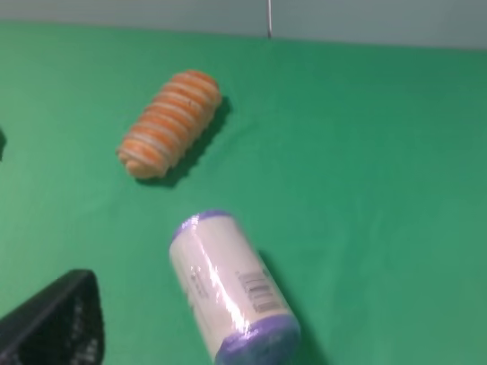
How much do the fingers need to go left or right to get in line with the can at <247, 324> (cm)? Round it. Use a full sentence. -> With respect to the gripper tips, the lateral displacement of the can at <247, 324> is 2 centimeters to the left.
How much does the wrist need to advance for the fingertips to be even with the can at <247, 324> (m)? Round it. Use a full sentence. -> Counting only the direction the gripper points, the can at <247, 324> is ahead of the jaw tips by 0.19 meters.
